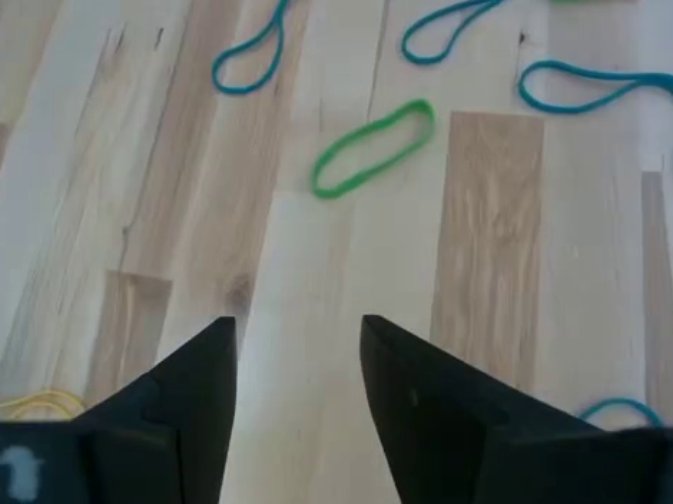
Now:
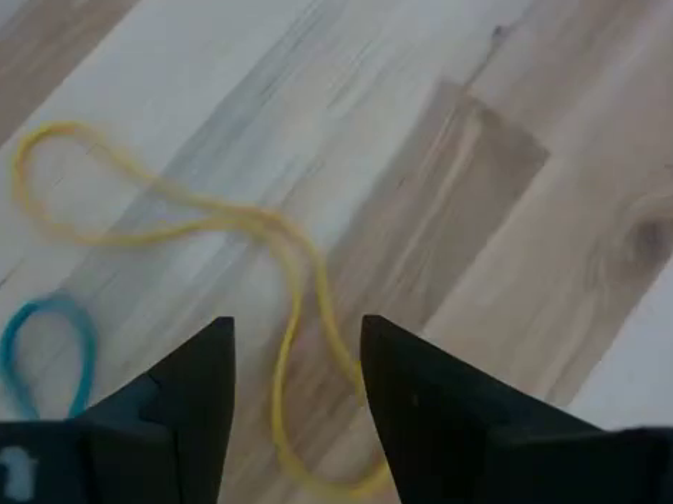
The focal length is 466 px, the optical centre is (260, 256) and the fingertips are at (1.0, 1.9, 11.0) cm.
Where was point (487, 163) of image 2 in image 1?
[143, 306]
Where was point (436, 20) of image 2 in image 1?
[92, 242]
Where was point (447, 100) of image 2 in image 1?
[113, 282]
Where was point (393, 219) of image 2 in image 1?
[108, 360]
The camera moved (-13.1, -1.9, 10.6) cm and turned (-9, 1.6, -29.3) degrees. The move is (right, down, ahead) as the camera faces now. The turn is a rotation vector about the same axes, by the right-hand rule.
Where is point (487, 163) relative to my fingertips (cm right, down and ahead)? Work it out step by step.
Match in image 1: (143, 306)
Lens distortion: small
Corrected for the turn = (143, 306) rotated by (9, -1.6, 29.3) degrees = (138, 168)
Parallax in x = 138 − 487 = -349 px
Pixels from centre = 138 − 260 = -122 px
Depth = (focal length × move right − pixels from centre × move ahead) ÷ parallax = (466 × (-13.1) − (-122) × 10.6) ÷ (-349) = (-6104.6 − (-1293.2)) ÷ (-349) = -4811.4 ÷ (-349) = 13.8 cm
Right of the camera = (x − centre x) × depth ÷ focal length = (487 − 260) × 13.8 ÷ 466 = 6.7 cm
Down from the camera = (y − centre y) × depth ÷ focal length = (163 − 256) × 13.8 ÷ 466 = -2.8 cm
From the fingertips = (right, down, depth) − fingertips = (6.7, -2.8, 13.8) − (1.0, 1.9, 11.0) = (5.7, -4.7, 2.8) cm
Would closing now pinch that exact spot? no
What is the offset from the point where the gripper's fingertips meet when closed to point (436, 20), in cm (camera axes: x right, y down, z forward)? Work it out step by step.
Match in image 1: (92, 242)
Lens distortion: small
Corrected for the turn = (92, 242) rotated by (9, -1.6, 29.3) degrees = (121, 82)
Parallax in x = 121 − 436 = -315 px
Pixels from centre = 121 − 260 = -139 px
Depth = (focal length × move right − pixels from centre × move ahead) ÷ parallax = (466 × (-13.1) − (-139) × 10.6) ÷ (-315) = (-6104.6 − (-1473.4)) ÷ (-315) = -4631.2 ÷ (-315) = 14.7 cm
Right of the camera = (x − centre x) × depth ÷ focal length = (436 − 260) × 14.7 ÷ 466 = 5.6 cm
Down from the camera = (y − centre y) × depth ÷ focal length = (20 − 256) × 14.7 ÷ 466 = -7.4 cm
From the fingertips = (right, down, depth) − fingertips = (5.6, -7.4, 14.7) − (1.0, 1.9, 11.0) = (4.6, -9.3, 3.7) cm
Would closing now pinch that exact spot? no
